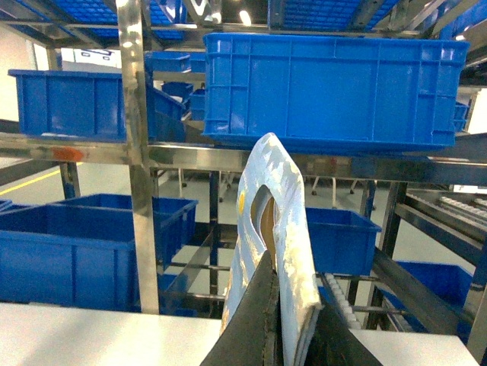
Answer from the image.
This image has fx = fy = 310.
### Does the blue plastic bin seen at (291,87) span less than 17 inches in width?
Options: No | Yes
Yes

### If the pale blue-grey bag handle stays put, does the blue plastic bin seen at (291,87) need a nudge closer to the camera or farther from the camera to meet it?
Options: farther | closer
closer

### With respect to the blue plastic bin seen at (291,87), does the pale blue-grey bag handle appear down or up in the frame?
Options: down | up
down

